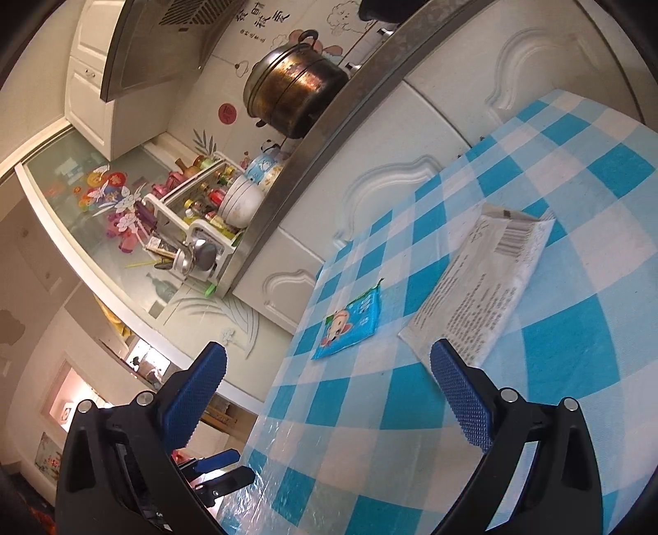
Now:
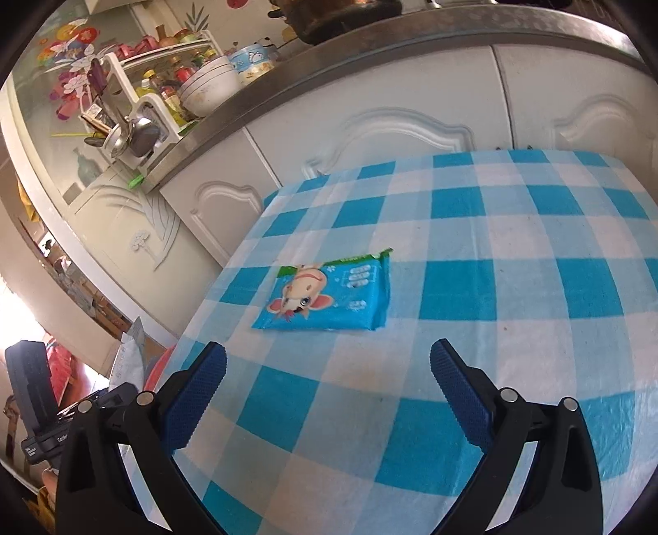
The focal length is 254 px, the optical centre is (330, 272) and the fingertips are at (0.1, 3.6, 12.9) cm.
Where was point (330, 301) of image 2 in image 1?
[350, 325]
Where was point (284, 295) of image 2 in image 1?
[327, 333]
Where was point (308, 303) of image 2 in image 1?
[339, 332]
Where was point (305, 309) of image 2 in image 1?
[338, 336]
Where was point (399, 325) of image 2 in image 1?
[392, 325]
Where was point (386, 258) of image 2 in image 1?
[379, 285]
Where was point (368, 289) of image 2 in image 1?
[370, 309]
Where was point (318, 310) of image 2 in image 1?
[345, 334]
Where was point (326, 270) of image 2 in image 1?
[348, 308]
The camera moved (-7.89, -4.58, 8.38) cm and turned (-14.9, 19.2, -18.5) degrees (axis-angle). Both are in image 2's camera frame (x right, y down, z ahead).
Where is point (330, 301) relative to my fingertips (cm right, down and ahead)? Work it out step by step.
In image 1: (350, 325)
Lens distortion: small
Without the rotation = (350, 325) rotated by (14.9, -19.2, 18.5) degrees = (257, 249)
Disparity in x = 257 - 330 = -73 px
Pixels from centre = 257 - 330 = -73 px
Depth = (focal length × move right - pixels from centre × move ahead) / disparity = (254 × (-7.89) - (-73) × 8.38) / (-73) = (-2004.06 - (-611.74)) / (-73) = -1392.32 / (-73) = 19.1 cm
Right of the camera = (x - centre x) × depth / focal length = (330 - 330) × 19.1 / 254 = 0.0 cm
Down from the camera = (y - centre y) × depth / focal length = (301 - 272) × 19.1 / 254 = 2.2 cm
Offset = (right, down, depth) - fingertips = (0.0, 2.2, 19.1) - (0.1, 3.6, 12.9) = (-0.1, -1.4, 6.2) cm
Between the fingers? no
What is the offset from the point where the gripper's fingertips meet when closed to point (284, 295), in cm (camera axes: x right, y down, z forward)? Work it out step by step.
In image 1: (327, 333)
Lens distortion: small
Without the rotation = (327, 333) rotated by (14.9, -19.2, 18.5) degrees = (231, 250)
Disparity in x = 231 - 284 = -53 px
Pixels from centre = 231 - 330 = -99 px
Depth = (focal length × move right - pixels from centre × move ahead) / disparity = (254 × (-7.89) - (-99) × 8.38) / (-53) = (-2004.06 - (-829.62)) / (-53) = -1174.44 / (-53) = 22.2 cm
Right of the camera = (x - centre x) × depth / focal length = (284 - 330) × 22.2 / 254 = -4.0 cm
Down from the camera = (y - centre y) × depth / focal length = (295 - 272) × 22.2 / 254 = 2.0 cm
Offset = (right, down, depth) - fingertips = (-4.0, 2.0, 22.2) - (0.1, 3.6, 12.9) = (-4.1, -1.6, 9.3) cm
Between the fingers? no
